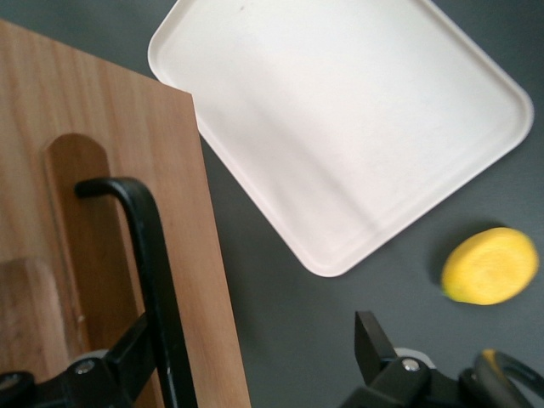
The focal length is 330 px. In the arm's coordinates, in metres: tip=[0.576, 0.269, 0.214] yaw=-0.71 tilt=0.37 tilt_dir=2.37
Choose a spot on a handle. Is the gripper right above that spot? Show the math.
Handle: pixel (150, 280)
Going straight down, the gripper lands at: (343, 229)
Offset right in the image ≈ -0.020 m
Offset up in the image ≈ 0.030 m (measured in the arm's xy plane; from this camera angle, the point appears below the landing spot)
Image right, in the arm's axes = (cos(yaw), sin(yaw)) = (cos(-0.71), sin(-0.71)) = (0.758, -0.652)
Image up, in the arm's axes = (-sin(yaw), cos(yaw)) = (0.652, 0.758)
Move = offset right * image right + offset up * image up = -0.020 * (0.758, -0.652) + 0.030 * (0.652, 0.758) = (0.004, 0.036) m
New position = tip + move = (0.576, 0.269) + (0.004, 0.036) = (0.580, 0.305) m
Length of the move = sqrt(0.004^2 + 0.036^2) = 0.036 m
Lined up (within 0.02 m)? 0.036 >= 0.02, so no
